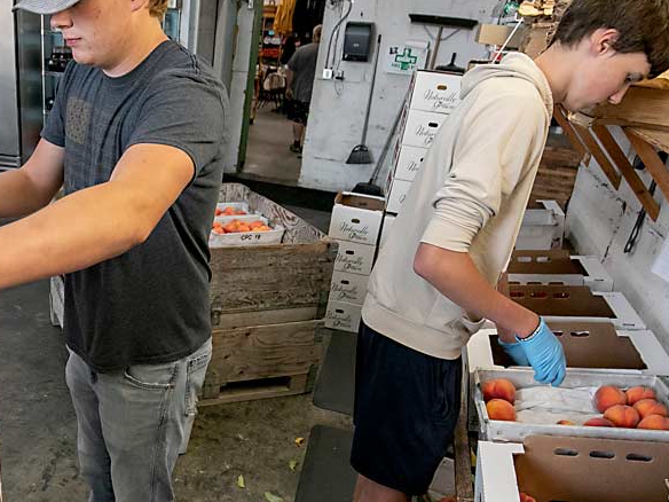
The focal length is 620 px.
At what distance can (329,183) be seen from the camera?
7.47m

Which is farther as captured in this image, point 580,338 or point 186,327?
point 580,338

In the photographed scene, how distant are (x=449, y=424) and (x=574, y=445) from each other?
31 cm

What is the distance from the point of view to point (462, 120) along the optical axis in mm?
1547

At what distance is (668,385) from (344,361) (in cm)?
211

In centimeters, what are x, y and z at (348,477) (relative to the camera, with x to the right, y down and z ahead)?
(6, 107, 291)

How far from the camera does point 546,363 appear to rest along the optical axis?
177 centimetres

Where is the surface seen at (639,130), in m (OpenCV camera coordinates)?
(0.76, -0.30, 1.65)

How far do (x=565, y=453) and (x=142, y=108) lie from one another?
1331 millimetres

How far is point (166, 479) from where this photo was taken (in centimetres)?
164

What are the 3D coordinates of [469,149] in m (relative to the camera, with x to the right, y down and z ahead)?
(0.31, -0.24, 1.51)

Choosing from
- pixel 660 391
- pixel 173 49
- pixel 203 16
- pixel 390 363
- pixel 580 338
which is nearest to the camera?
pixel 173 49

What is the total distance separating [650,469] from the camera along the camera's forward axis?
161 cm

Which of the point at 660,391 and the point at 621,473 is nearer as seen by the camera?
the point at 621,473

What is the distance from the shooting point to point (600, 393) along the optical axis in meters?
1.97

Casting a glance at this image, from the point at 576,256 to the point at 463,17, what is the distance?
417 cm

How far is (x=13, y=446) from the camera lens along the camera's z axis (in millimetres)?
2754

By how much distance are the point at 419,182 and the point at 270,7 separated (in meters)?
12.7

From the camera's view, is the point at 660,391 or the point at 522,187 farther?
the point at 660,391

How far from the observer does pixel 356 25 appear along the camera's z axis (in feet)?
22.3

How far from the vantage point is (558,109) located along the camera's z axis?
90.2 inches

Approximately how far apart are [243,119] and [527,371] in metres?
6.05

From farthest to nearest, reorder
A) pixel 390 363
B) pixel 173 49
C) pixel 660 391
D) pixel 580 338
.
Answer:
1. pixel 580 338
2. pixel 660 391
3. pixel 390 363
4. pixel 173 49
